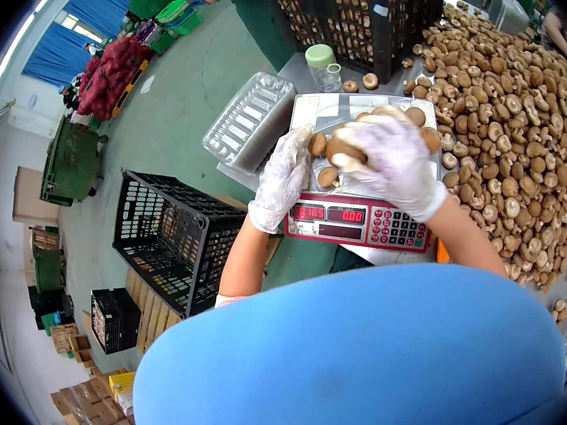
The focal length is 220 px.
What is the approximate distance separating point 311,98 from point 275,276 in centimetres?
111.5

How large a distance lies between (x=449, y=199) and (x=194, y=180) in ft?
5.419

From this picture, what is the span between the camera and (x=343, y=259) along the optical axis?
1.766 feet

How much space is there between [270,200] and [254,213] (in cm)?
3.6

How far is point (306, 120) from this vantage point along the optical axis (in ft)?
1.332

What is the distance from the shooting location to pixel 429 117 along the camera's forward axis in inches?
12.57

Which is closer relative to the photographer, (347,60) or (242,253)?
(242,253)

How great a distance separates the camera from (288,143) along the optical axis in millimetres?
321

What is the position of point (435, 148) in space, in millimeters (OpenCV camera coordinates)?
(250, -108, 286)

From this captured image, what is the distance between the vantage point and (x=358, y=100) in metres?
0.370

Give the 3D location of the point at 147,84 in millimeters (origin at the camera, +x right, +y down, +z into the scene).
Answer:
(-1863, -1736, 2149)

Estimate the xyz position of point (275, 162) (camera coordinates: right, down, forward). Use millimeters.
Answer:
(-12, -76, 324)

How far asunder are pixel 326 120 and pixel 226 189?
1168mm

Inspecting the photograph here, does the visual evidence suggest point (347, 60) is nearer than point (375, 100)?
No

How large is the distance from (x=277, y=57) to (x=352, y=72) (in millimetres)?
352

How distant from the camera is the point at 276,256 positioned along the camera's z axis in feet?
4.245

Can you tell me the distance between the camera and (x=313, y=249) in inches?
49.74

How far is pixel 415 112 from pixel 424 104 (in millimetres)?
69

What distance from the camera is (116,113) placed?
2.327 meters

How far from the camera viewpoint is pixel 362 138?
0.226m
